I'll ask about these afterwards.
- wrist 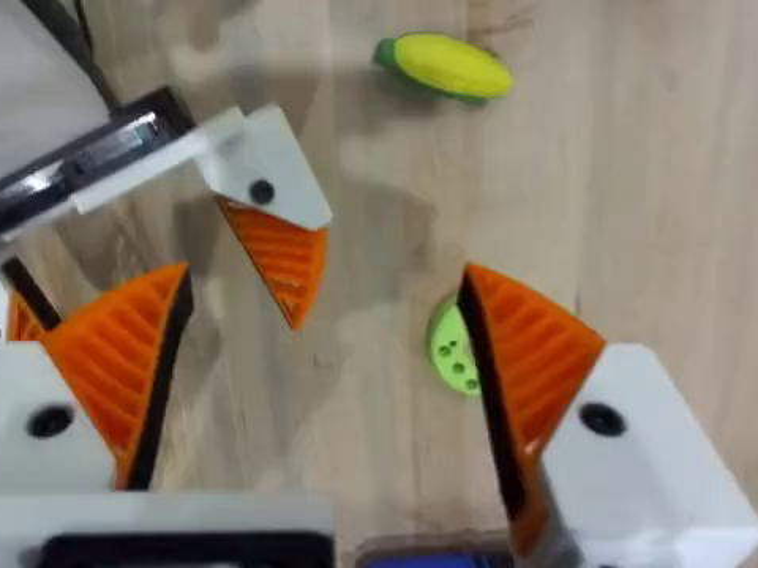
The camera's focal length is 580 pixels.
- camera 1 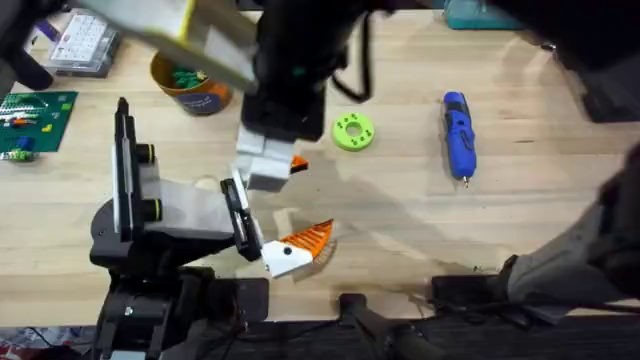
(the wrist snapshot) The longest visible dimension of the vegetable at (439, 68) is 3.4 inches.
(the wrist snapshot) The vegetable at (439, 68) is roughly 1.3 inches across.
